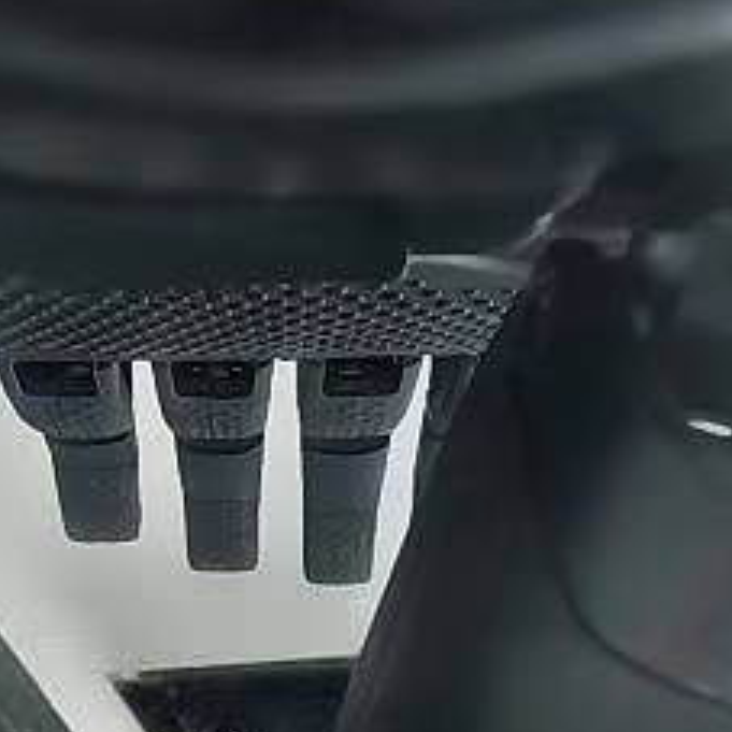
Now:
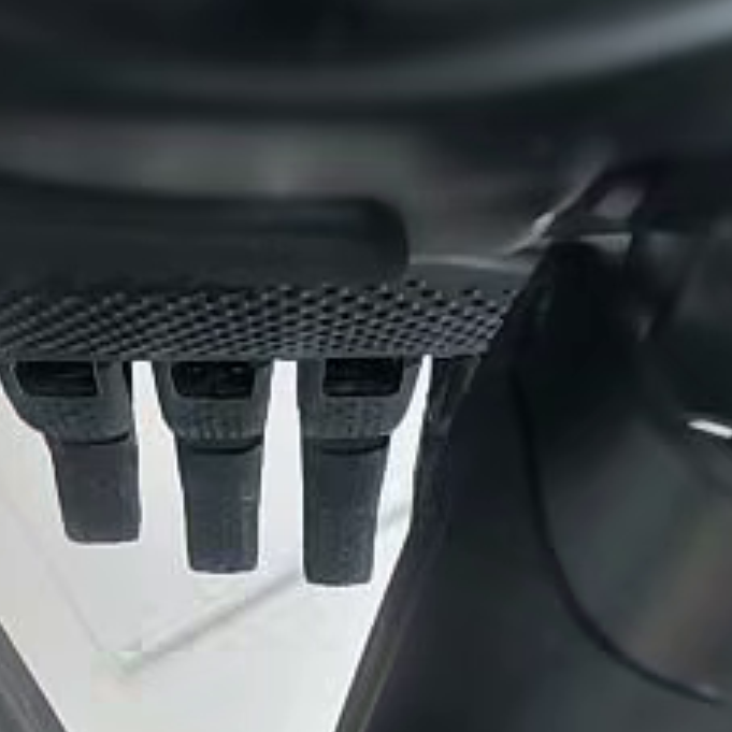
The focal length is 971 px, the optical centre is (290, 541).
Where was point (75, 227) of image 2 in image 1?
on the gripper
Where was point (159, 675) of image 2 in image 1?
out of view
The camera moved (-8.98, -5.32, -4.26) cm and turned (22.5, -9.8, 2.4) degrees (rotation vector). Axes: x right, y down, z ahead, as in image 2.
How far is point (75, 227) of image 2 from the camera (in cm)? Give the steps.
Same point in image 1: it moves with the camera, so can't triangulate
Depth by eye ≈ 5.7 cm
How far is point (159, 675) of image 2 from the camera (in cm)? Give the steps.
Same point in image 1: out of view, so can't triangulate
Depth by eye ≈ 67.8 cm
